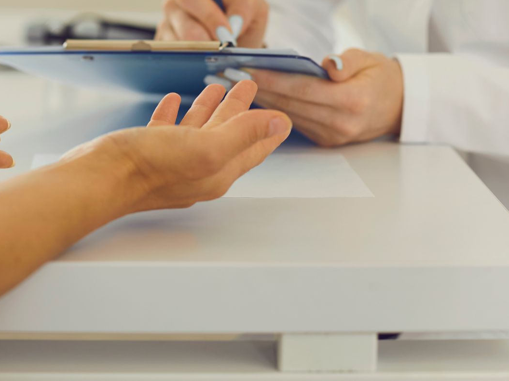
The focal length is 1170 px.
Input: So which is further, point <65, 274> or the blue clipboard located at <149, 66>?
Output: blue clipboard located at <149, 66>
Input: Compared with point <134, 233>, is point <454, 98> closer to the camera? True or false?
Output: False
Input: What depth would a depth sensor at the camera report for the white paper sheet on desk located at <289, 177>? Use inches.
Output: 32.5
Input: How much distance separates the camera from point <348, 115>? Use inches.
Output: 35.6
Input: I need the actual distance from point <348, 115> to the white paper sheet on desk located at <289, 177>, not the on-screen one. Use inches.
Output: 4.1
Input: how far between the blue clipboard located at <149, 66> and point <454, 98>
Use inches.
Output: 10.2
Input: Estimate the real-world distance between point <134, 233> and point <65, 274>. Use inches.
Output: 2.3
